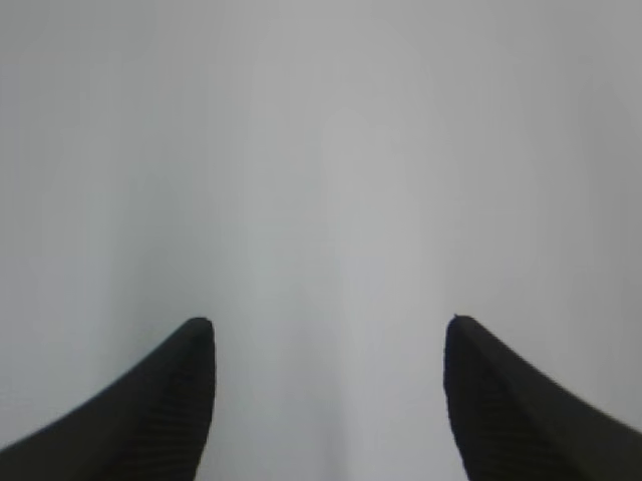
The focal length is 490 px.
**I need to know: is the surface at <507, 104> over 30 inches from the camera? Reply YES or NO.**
NO.

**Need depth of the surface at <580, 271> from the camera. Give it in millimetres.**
Roughly 345 millimetres.

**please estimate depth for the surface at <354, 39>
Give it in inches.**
Roughly 16.2 inches.

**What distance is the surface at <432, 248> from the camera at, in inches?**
Roughly 13.8 inches.

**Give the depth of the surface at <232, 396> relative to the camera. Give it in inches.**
Roughly 12.3 inches.

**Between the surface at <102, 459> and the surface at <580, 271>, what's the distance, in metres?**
Roughly 0.347 metres.

